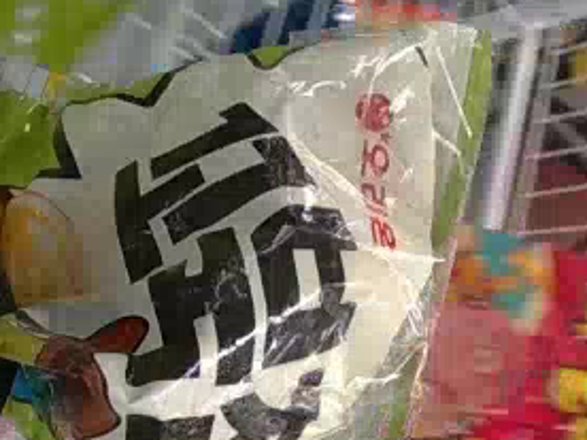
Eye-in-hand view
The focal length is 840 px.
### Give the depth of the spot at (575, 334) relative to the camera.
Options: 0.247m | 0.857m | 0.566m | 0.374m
0.374m

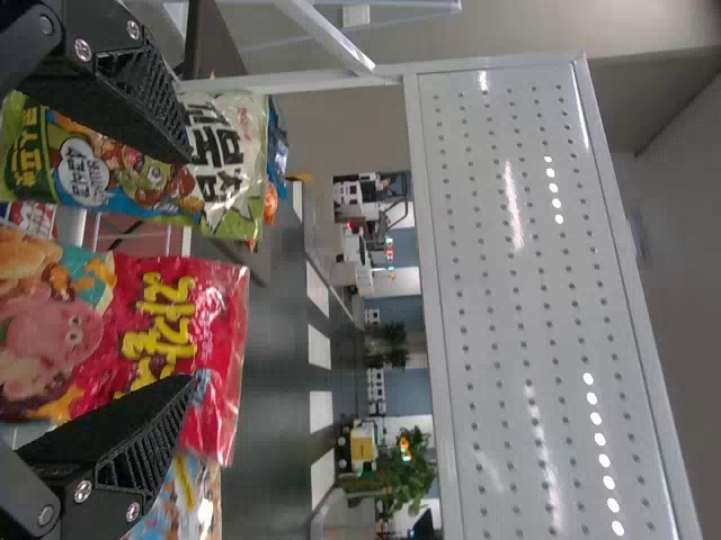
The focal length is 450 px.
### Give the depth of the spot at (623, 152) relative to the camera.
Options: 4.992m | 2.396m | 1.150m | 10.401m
2.396m

